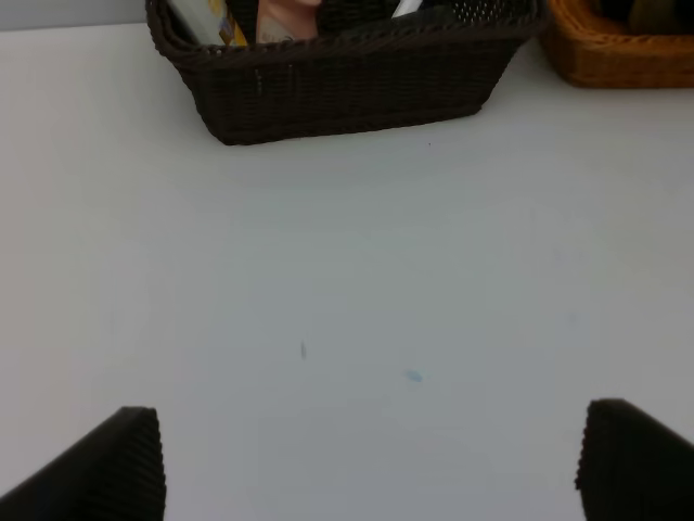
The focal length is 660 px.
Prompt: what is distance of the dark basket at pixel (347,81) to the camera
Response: 15.5 in from the camera.

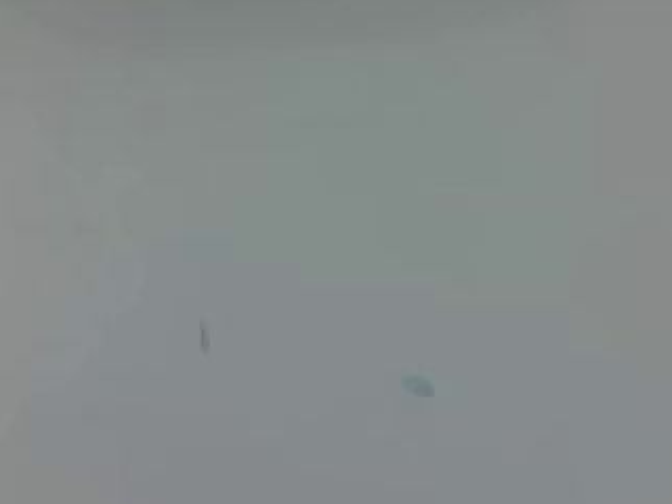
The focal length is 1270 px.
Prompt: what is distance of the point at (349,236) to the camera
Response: 14.2 in from the camera.

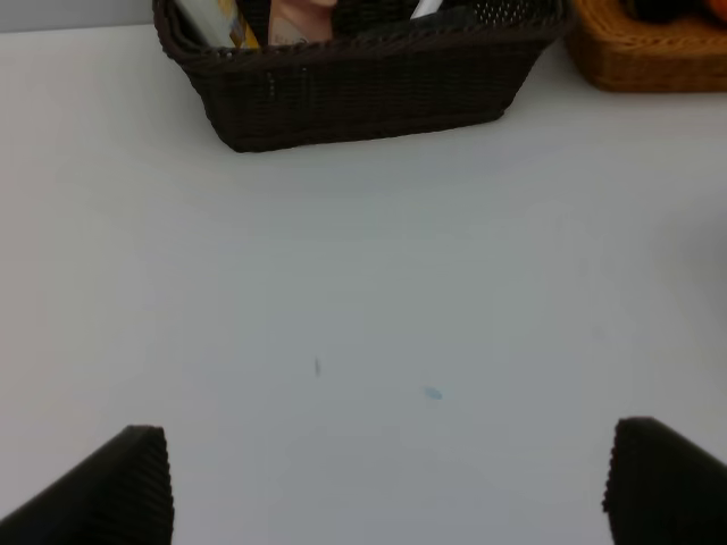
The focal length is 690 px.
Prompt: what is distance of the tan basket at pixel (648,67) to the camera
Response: 18.0 in from the camera.

